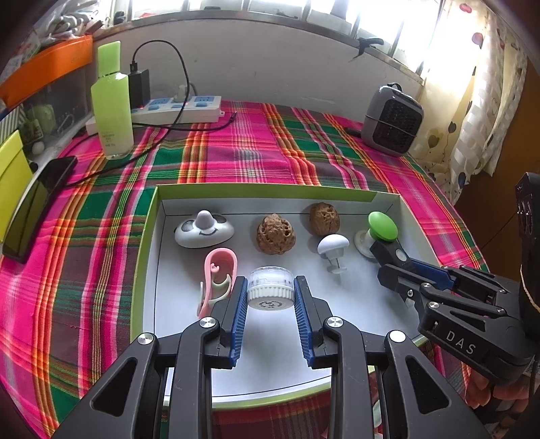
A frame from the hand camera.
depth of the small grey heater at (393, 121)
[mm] 294
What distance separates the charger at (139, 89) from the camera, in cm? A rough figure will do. 23
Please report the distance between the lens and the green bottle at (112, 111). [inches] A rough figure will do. 6
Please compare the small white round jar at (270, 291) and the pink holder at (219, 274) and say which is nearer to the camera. small white round jar
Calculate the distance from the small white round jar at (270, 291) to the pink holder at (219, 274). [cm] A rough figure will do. 4
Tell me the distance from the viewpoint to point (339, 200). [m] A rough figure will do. 0.19
